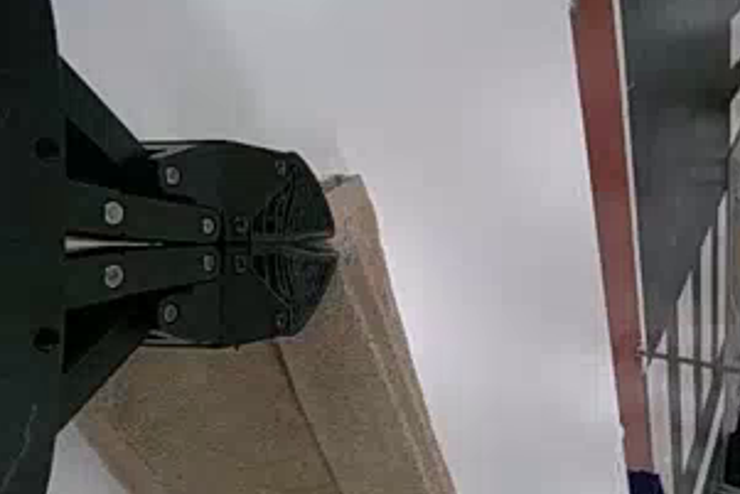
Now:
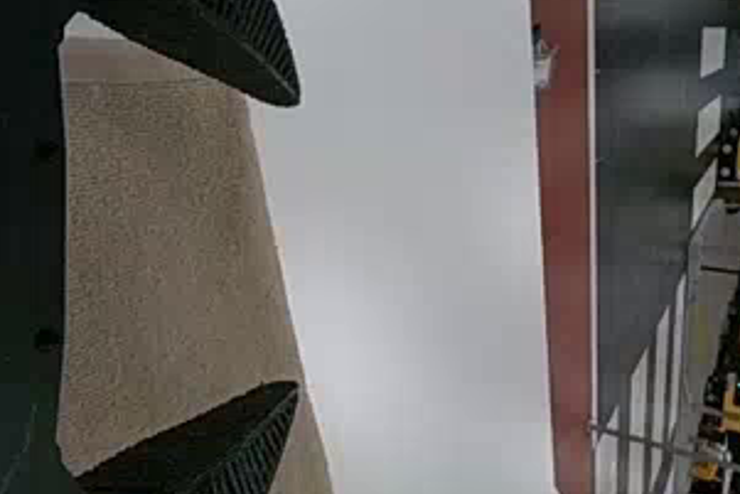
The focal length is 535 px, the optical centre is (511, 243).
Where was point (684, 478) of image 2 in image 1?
[735, 393]
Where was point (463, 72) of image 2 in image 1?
[504, 34]
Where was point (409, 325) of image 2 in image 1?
[478, 286]
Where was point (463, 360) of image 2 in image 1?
[528, 311]
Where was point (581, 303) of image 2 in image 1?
[622, 234]
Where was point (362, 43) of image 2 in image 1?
[409, 23]
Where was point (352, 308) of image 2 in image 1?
[428, 278]
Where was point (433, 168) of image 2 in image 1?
[486, 134]
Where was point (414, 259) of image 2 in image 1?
[476, 224]
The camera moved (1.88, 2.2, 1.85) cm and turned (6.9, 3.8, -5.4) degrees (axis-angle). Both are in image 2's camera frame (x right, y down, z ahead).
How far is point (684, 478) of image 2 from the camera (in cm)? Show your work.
In image 1: (735, 393)
Lens distortion: small
Corrected for the turn = (735, 393) rotated by (-6.9, -3.8, 5.4) degrees = (685, 480)
Parallax in y = 480 − 478 = 2 px, too small to triangulate
Estimated depth ≈ 816.3 cm
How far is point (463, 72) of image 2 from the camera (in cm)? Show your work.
In image 1: (504, 34)
Lens distortion: small
Corrected for the turn = (504, 34) rotated by (-6.9, -3.8, 5.4) degrees = (485, 103)
Parallax in y = 103 − 72 = 31 px
Pixels from centre = 103 − 243 = -140 px
Depth = (focal length × move down − pixels from centre × move ahead) ÷ parallax = (535 × 2.2 − (-140) × 1.85) ÷ 31 = (1177 − (-259)) ÷ 31 = 1436 ÷ 31 = 46.3 cm
